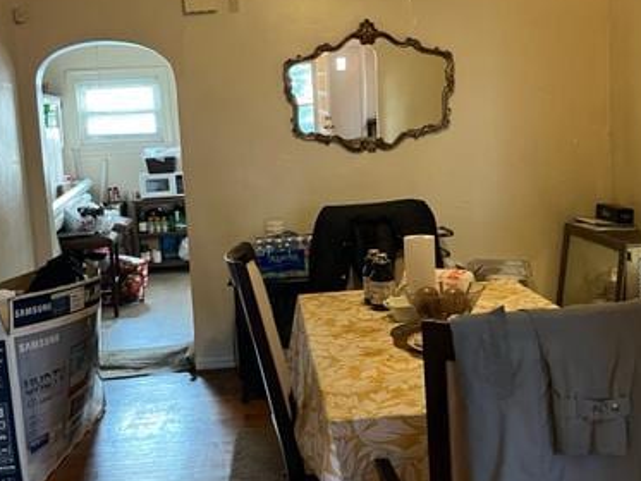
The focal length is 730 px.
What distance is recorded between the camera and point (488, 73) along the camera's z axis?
418cm

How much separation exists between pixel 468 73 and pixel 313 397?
2.74 meters

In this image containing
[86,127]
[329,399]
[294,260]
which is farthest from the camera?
[86,127]

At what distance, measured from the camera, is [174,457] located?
3.16m

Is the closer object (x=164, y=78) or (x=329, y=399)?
(x=329, y=399)

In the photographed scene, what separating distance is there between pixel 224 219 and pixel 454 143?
4.59ft

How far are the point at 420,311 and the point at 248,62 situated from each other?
7.49 feet

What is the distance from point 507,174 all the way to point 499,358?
10.3ft

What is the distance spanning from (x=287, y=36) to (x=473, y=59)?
3.51ft

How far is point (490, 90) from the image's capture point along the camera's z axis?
165 inches

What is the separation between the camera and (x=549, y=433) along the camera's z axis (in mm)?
1335

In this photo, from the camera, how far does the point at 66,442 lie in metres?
3.21

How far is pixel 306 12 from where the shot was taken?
406cm

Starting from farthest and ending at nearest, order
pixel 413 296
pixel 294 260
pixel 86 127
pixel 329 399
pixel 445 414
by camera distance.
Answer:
pixel 86 127 → pixel 294 260 → pixel 413 296 → pixel 329 399 → pixel 445 414

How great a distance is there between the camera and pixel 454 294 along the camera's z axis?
223 cm

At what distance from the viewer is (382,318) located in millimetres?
2436

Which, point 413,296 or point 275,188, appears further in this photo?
point 275,188

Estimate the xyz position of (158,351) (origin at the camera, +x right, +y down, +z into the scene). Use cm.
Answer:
(-103, 70, 469)

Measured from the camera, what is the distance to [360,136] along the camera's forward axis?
4170mm

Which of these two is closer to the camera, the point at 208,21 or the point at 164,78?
the point at 208,21

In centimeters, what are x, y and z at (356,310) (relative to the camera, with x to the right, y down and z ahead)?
(13, 24, 258)

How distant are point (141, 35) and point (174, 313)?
239cm

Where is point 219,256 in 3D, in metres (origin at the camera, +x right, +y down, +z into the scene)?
(-0.58, 0.09, 4.20)
